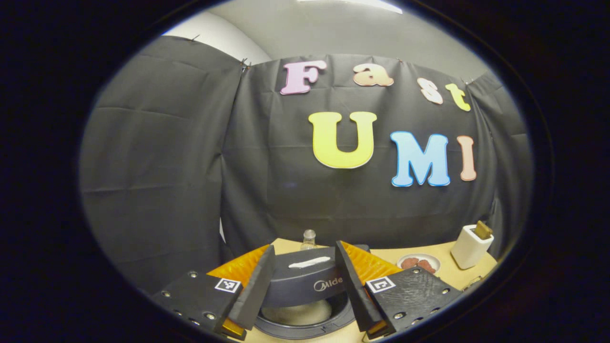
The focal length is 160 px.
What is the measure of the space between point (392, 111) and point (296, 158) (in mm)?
603

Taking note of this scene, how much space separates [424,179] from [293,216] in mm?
730

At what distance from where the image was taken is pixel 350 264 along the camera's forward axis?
10.2 cm

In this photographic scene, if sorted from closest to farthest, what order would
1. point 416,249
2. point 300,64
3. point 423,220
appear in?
point 416,249 < point 423,220 < point 300,64

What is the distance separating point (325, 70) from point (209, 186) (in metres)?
1.091

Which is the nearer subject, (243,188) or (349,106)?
(349,106)

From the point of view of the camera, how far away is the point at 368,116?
2.221ft

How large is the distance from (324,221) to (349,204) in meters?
0.158

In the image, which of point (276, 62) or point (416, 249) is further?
point (276, 62)

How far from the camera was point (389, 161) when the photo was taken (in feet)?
2.185

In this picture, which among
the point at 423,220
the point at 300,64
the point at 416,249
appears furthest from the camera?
the point at 300,64

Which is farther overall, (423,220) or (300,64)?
(300,64)

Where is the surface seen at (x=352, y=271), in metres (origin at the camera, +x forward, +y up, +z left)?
(0.089, -0.086, -0.036)

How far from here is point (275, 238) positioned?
79.2 centimetres

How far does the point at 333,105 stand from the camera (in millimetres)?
737

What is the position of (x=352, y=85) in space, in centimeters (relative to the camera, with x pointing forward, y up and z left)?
(72.3, 57.5, -27.4)

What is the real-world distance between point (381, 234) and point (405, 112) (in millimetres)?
758

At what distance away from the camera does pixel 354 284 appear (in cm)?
7.1

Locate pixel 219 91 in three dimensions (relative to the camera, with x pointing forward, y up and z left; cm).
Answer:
(76.2, 61.7, 57.6)

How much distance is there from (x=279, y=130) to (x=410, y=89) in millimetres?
855

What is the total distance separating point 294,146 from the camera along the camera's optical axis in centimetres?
76.6

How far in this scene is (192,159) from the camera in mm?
650

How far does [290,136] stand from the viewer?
0.774 meters
